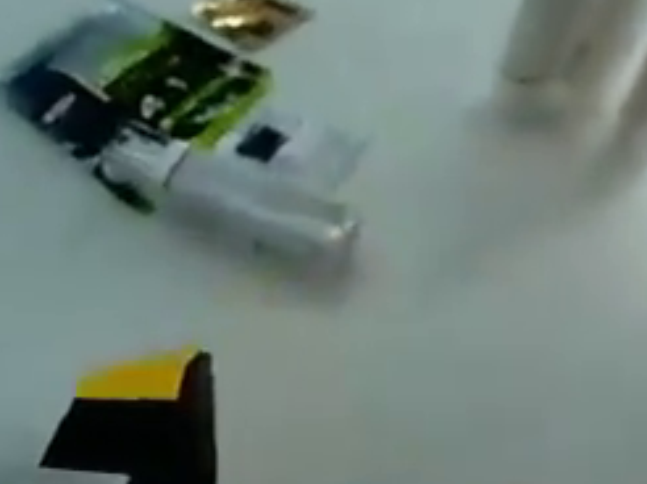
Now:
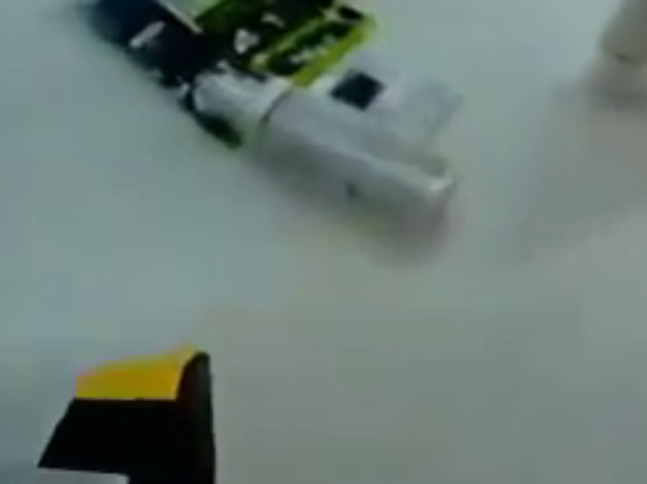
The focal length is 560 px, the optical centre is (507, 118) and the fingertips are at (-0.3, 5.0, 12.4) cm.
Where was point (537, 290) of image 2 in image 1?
[457, 325]
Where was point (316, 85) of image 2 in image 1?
[221, 143]
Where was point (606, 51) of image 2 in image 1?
[505, 75]
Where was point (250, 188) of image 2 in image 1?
[162, 251]
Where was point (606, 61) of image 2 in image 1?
[507, 86]
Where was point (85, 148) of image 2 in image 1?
[7, 226]
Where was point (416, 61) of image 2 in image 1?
[318, 109]
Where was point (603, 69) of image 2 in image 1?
[506, 94]
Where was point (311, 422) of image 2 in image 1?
[241, 478]
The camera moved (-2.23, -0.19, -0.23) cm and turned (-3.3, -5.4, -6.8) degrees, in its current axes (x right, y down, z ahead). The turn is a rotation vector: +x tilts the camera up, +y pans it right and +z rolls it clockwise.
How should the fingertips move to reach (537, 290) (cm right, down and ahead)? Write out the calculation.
Match in image 1: (457, 325)
Lens distortion: too large to triangulate
Estimated depth ≈ 23.2 cm
Right of the camera ≈ 1.3 cm
Down from the camera ≈ 7.4 cm
From the fingertips = (right, down, depth) - fingertips = (1.3, 7.4, 23.2) - (-0.3, 5.0, 12.4) = (1.6, 2.4, 10.8) cm
Between the fingers? no
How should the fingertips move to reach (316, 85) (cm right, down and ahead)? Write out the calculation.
Match in image 1: (221, 143)
Lens distortion: too large to triangulate
Estimated depth ≈ 26.8 cm
Right of the camera ≈ -9.5 cm
Down from the camera ≈ -1.6 cm
From the fingertips = (right, down, depth) - fingertips = (-9.5, -1.6, 26.8) - (-0.3, 5.0, 12.4) = (-9.2, -6.6, 14.4) cm
Between the fingers? no
